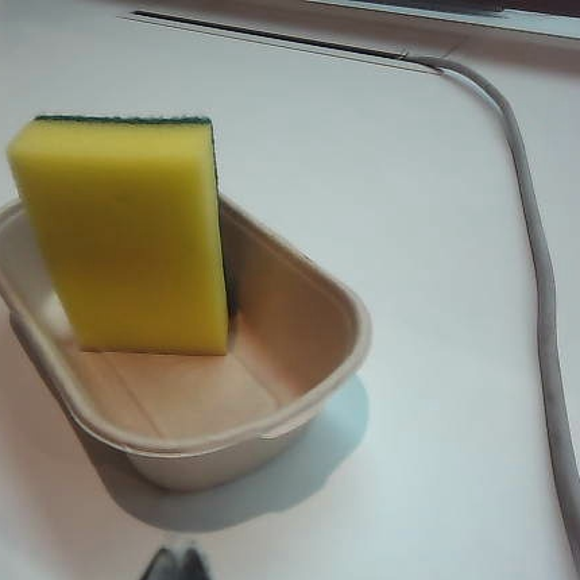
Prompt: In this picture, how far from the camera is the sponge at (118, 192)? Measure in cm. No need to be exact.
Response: 22 cm

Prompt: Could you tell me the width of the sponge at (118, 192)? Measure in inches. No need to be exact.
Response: 3 in

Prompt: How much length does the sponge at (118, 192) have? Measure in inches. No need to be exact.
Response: 4 in

